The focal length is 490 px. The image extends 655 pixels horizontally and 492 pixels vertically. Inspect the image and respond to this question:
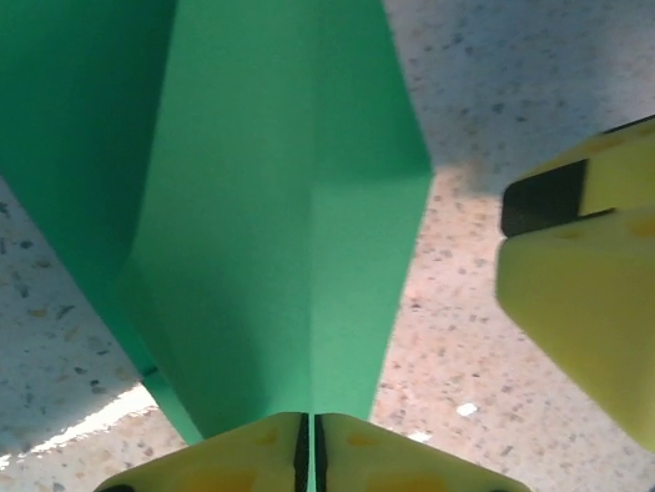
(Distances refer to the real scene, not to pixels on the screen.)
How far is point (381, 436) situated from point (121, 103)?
3.04 inches

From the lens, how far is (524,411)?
0.637ft

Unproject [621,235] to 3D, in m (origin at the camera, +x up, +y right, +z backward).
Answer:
(0.002, 0.050, -0.084)

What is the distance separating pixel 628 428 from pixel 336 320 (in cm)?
7.1

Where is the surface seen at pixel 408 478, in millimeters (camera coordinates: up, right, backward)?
(-33, 11, -68)

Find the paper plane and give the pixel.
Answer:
(282, 207)

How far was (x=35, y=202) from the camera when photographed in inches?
3.44

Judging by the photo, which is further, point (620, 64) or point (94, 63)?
point (620, 64)

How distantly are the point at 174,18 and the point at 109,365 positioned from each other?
72 mm

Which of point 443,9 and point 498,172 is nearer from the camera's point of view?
point 443,9

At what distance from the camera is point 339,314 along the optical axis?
5.21 inches

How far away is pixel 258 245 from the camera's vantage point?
11.5 cm

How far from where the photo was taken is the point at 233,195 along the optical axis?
109mm

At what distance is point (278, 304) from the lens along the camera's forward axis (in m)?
0.121

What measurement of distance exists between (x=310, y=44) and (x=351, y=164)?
0.030 metres

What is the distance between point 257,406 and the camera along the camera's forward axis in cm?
12.3

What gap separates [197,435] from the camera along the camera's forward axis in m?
0.115

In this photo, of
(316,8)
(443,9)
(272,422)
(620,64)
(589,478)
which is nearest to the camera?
(272,422)
